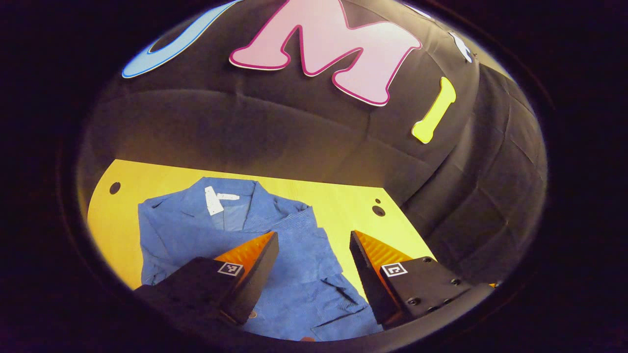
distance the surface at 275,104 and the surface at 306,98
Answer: About 6.6 centimeters, straight-line.
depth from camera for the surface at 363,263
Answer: Maybe 9.4 centimeters.
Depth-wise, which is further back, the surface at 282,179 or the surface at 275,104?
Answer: It would be the surface at 282,179.
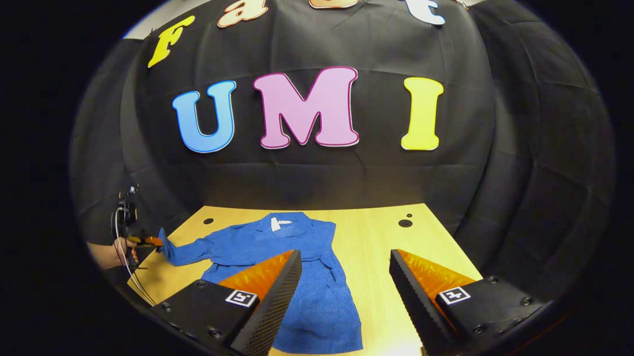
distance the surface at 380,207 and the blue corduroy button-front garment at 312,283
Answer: About 49.4 centimeters, straight-line.
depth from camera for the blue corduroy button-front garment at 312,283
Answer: Maybe 40.1 centimeters.
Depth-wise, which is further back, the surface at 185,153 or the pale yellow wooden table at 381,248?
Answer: It would be the surface at 185,153.
